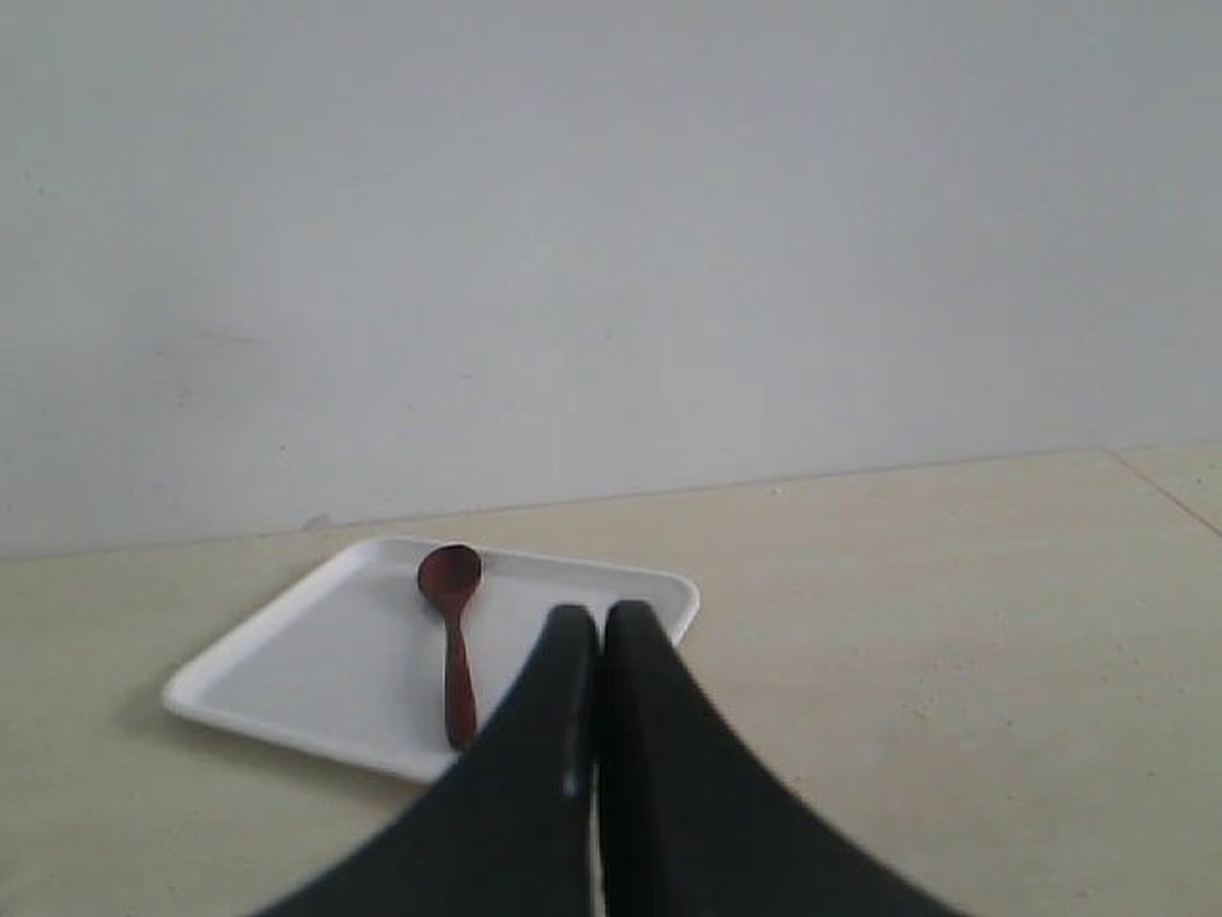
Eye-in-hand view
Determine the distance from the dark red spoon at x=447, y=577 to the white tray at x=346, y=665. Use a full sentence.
Between the dark red spoon at x=447, y=577 and the white tray at x=346, y=665, the distance is 8.6cm.

